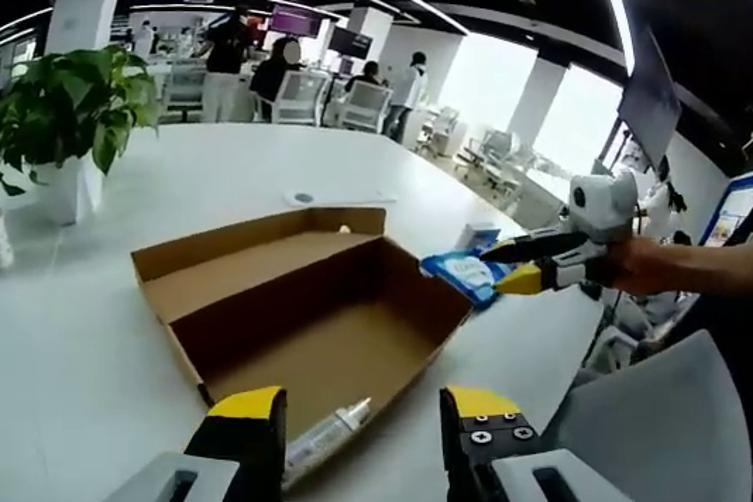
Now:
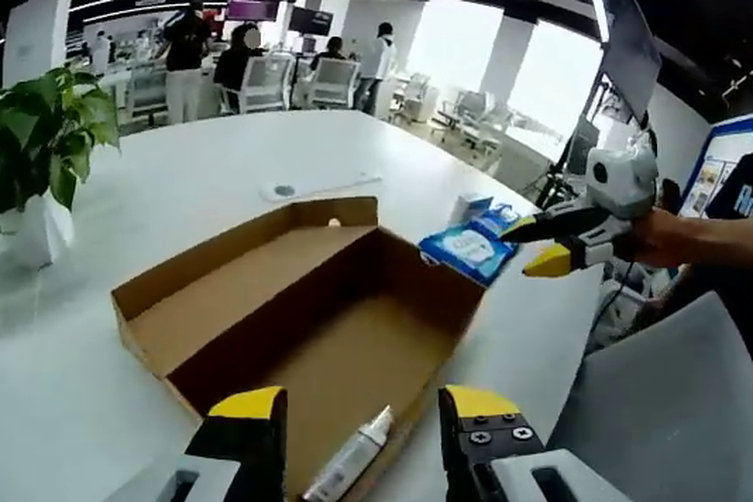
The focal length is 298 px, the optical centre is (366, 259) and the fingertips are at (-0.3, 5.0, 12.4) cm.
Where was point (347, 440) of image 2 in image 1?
[322, 419]
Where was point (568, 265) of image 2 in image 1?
[539, 284]
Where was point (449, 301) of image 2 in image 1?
[440, 312]
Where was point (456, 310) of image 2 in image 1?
[444, 322]
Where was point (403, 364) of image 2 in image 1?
[387, 365]
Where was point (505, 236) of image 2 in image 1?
[488, 254]
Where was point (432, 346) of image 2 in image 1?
[417, 352]
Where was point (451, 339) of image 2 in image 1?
[435, 347]
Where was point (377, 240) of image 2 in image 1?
[380, 247]
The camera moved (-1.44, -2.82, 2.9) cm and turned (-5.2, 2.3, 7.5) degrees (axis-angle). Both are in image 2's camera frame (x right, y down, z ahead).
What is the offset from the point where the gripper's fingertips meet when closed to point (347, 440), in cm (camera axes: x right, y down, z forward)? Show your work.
Match in image 1: (322, 419)
Lens distortion: too large to triangulate
Depth ≈ 24.2 cm
Right of the camera ≈ -1.7 cm
Down from the camera ≈ 16.9 cm
Offset = (right, down, depth) - fingertips = (-1.7, 16.9, 24.2) - (-0.3, 5.0, 12.4) = (-1.4, 11.9, 11.8) cm
Between the fingers? no
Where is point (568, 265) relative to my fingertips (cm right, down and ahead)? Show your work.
Match in image 1: (539, 284)
Lens distortion: too large to triangulate
Depth ≈ 22.9 cm
Right of the camera ≈ 18.7 cm
Down from the camera ≈ 0.6 cm
Offset = (right, down, depth) - fingertips = (18.7, 0.6, 22.9) - (-0.3, 5.0, 12.4) = (19.0, -4.4, 10.5) cm
Between the fingers? no
